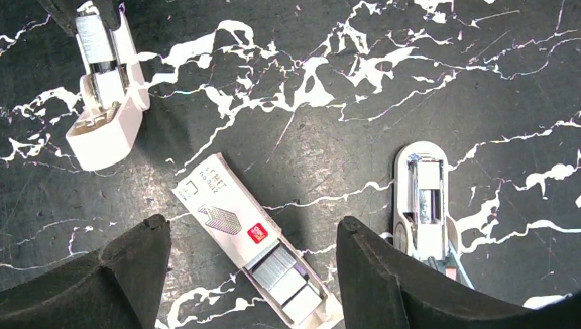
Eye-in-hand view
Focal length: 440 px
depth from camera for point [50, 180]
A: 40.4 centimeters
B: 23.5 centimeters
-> B
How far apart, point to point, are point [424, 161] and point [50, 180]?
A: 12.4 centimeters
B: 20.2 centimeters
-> B
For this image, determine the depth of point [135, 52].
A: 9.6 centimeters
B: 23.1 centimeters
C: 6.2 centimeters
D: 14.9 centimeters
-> B
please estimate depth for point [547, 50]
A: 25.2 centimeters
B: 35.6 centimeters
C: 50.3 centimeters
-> A
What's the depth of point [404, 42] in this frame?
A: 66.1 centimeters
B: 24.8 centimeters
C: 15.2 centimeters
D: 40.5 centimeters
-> B
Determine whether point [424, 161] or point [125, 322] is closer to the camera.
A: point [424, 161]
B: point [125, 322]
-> B
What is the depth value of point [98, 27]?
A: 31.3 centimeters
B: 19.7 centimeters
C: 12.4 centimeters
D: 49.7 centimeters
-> B
